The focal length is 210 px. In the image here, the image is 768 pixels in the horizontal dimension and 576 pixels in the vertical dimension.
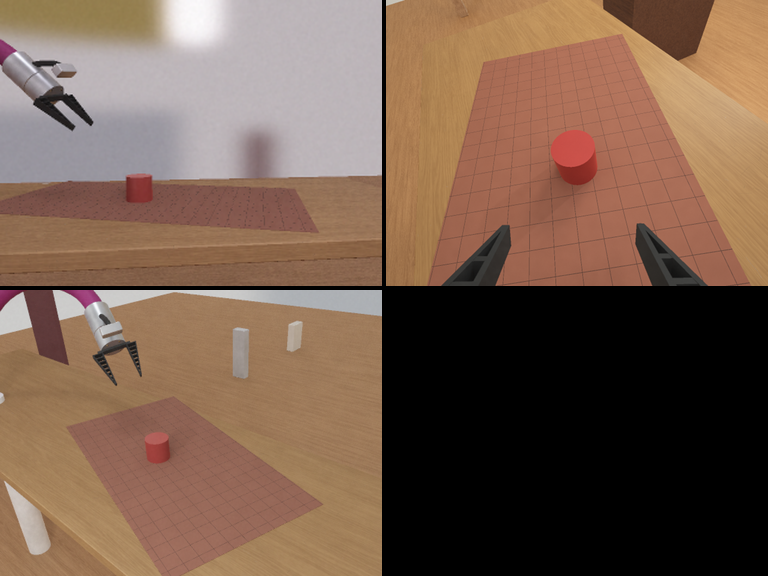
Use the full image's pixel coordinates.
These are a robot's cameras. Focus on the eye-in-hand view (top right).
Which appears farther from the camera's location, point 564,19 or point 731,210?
point 564,19

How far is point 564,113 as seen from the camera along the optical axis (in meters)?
0.394

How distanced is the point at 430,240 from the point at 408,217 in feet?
3.546

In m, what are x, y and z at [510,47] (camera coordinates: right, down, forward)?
(-0.182, -0.262, 0.569)

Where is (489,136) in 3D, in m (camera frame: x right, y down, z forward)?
(-0.163, -0.013, 0.387)

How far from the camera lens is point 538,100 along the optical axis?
16.75 inches

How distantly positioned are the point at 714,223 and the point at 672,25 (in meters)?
1.352

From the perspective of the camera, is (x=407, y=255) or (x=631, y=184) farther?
(x=407, y=255)

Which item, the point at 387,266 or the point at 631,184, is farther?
the point at 387,266

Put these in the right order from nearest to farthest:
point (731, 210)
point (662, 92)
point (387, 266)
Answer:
point (731, 210) → point (662, 92) → point (387, 266)

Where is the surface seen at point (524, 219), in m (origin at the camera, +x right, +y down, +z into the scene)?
(-0.073, 0.106, 0.287)

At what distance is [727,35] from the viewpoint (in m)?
1.605

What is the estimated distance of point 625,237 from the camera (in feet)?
0.842

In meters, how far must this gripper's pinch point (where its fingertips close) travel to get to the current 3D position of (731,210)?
0.247

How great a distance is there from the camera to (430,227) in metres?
0.301

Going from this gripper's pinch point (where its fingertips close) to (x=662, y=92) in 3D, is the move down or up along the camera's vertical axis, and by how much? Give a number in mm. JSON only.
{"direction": "up", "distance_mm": 142}

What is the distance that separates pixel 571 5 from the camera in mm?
669

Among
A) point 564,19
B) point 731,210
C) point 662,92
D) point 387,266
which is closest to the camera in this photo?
point 731,210

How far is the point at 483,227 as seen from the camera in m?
0.289

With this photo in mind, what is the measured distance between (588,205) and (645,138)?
14.3 cm

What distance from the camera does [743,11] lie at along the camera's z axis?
176.3 centimetres

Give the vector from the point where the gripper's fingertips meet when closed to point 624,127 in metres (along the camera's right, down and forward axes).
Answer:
(0.083, -0.075, 0.246)

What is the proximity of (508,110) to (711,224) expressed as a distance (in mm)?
382

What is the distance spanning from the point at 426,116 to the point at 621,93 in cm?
41.6

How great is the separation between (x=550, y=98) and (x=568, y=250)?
0.284 meters

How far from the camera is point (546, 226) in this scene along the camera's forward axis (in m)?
0.278

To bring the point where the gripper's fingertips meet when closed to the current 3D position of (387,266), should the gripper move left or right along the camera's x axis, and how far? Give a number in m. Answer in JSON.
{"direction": "left", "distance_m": 0.875}
